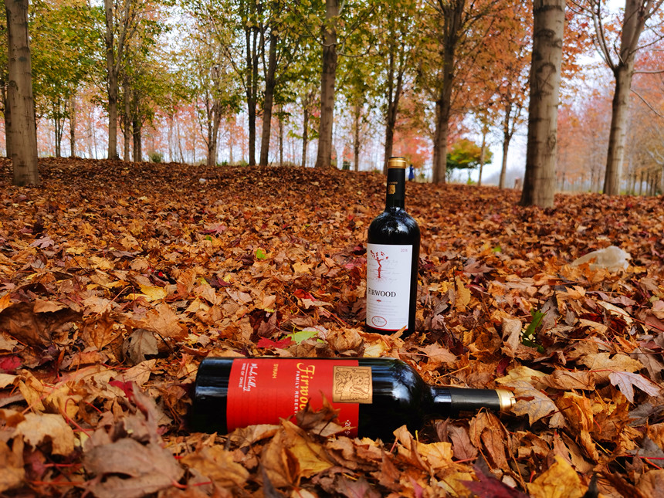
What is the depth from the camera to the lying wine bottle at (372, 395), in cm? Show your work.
Edges: (192, 399), (515, 399)
Physical size across the line of sight ≈ 31.4 cm
Apparent size = 515 - 192 = 323 px
Focal length ≈ 520 px
Depth = focal length * physical size / apparent size = 520 * 31.4 / 323 = 50.6 cm
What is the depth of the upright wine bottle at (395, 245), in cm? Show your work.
Edges: (398, 156), (388, 331)
Physical size across the line of sight ≈ 28.7 cm
Apparent size = sqrt((398 - 388)^2 + (331 - 156)^2) = 175 px
Depth = focal length * physical size / apparent size = 520 * 28.7 / 175 = 85.3 cm
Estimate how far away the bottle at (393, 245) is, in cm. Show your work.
Edges: (398, 156), (388, 331)
Physical size across the line of sight ≈ 28.8 cm
Apparent size = sqrt((398 - 388)^2 + (331 - 156)^2) = 175 px
Depth = focal length * physical size / apparent size = 520 * 28.8 / 175 = 85.6 cm
